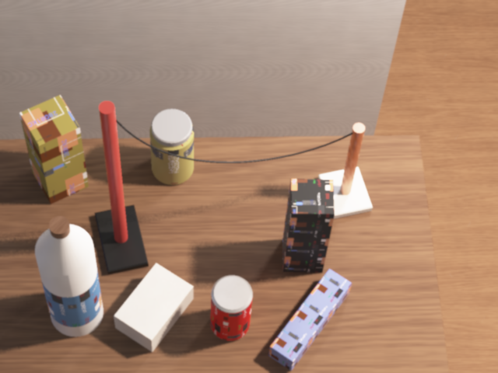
### Now find how far point x=284, y=233 is from the box at x=310, y=319. I need it in m. Leave out the unit.
0.16

### Please report the distance between the lens and the box at x=310, y=319. I need it in m. Leave out the unit.
2.01

### Could you estimate how far point x=352, y=291 is from the camera, in m? Leave out the unit.
2.08

### depth of point x=117, y=228
I need it in m. Leave out the unit.
2.05

### How far from the camera would you say point x=308, y=302 is, in m? Leave out the unit.
2.03

### What's the camera's distance to point x=436, y=294, in m? Leave out the unit.
2.09

### Quick one: depth of point x=306, y=369, in m? Leave out the unit.
2.01

